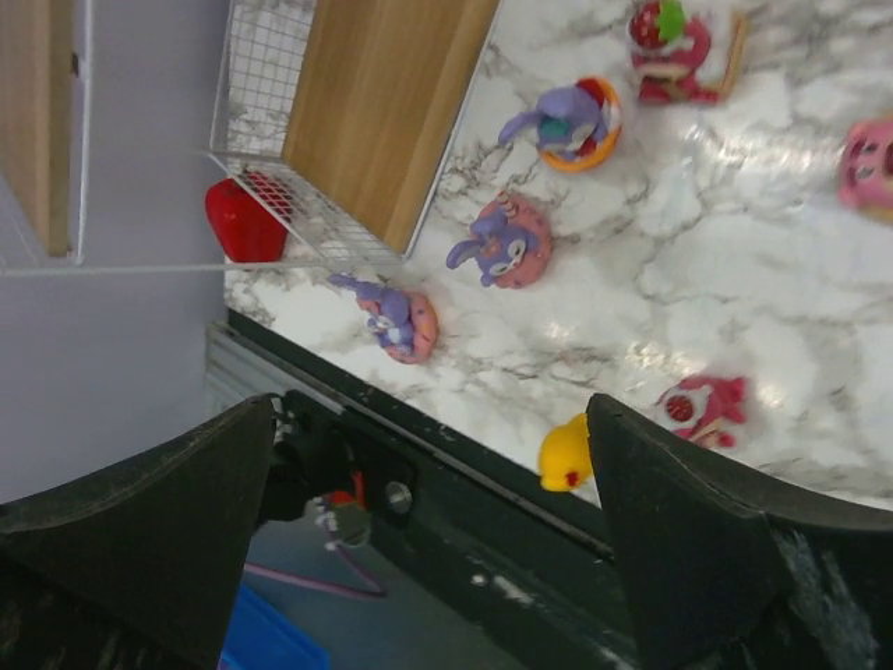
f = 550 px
Q1. How far is the plastic toys from the end effector fingertips, in millimeters? No need to be exact.
A1. Looks like 213mm.

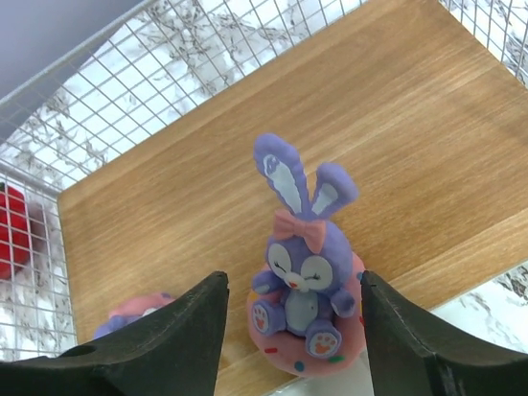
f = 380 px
Q2. How far is the purple bunny at (305, 278) from the end effector fingertips, in millimeters? No need to be exact.
A2. Looks like 5mm.

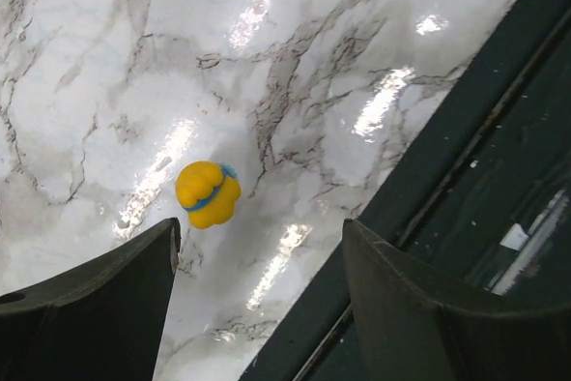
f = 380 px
Q3. How far is the yellow duck at (208, 193) from the end effector fingertips, in millimeters? No need to be exact.
A3. Looks like 36mm.

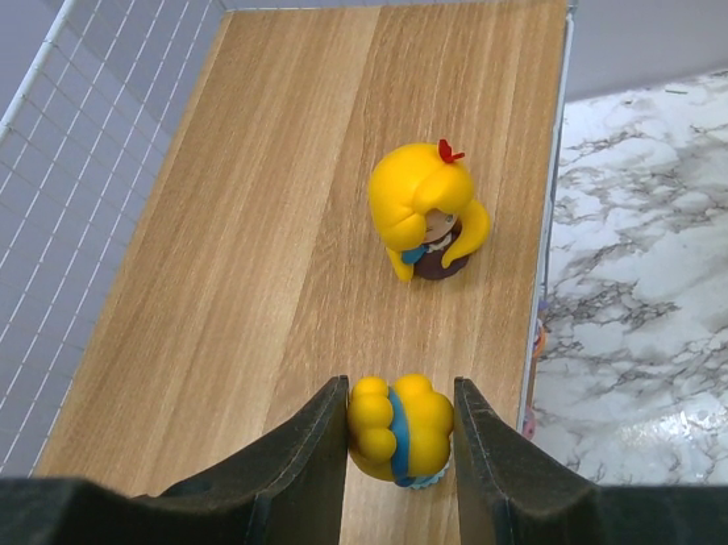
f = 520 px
Q4. How far is the small yellow duck toy at (398, 429) from the end effector fingertips, in millimeters? No need to be exact.
A4. Looks like 17mm.

